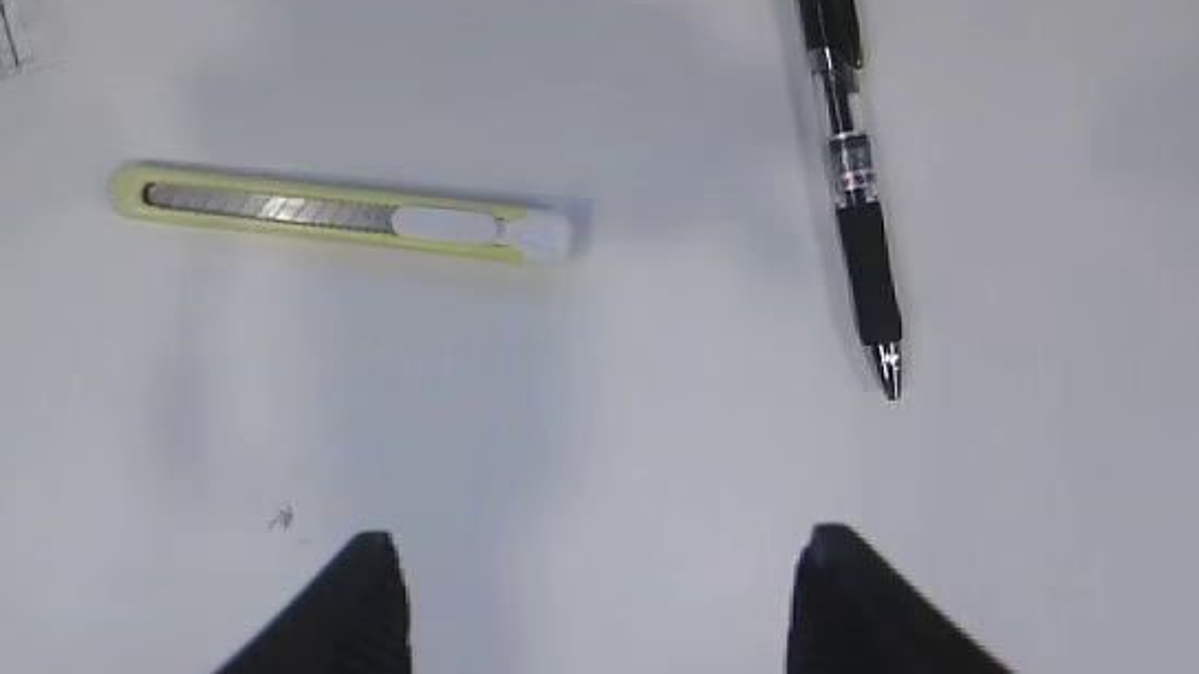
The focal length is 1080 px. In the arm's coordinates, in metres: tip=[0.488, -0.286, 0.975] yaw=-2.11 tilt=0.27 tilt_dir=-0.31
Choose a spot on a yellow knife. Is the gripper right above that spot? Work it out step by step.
Yellow knife: pixel (344, 216)
Where the gripper would land: (619, 320)
Error right in the image ≈ -0.076 m
Error up in the image ≈ 0.029 m
Image right, in the arm's axes = (cos(yaw), sin(yaw)) = (cos(-2.11), sin(-2.11)) = (-0.513, -0.858)
Image up, in the arm's axes = (-sin(yaw), cos(yaw)) = (0.858, -0.513)
Move = error right × image right + error up × image up = -0.076 × (-0.513, -0.858) + 0.029 × (0.858, -0.513) = (0.064, 0.050) m
New position = tip + move = (0.488, -0.286) + (0.064, 0.050) = (0.552, -0.236) m
Length of the move = √(0.064² + 0.050²) = 0.081 m
Lined up (within 0.02 m)? 0.081 ≥ 0.02, so no
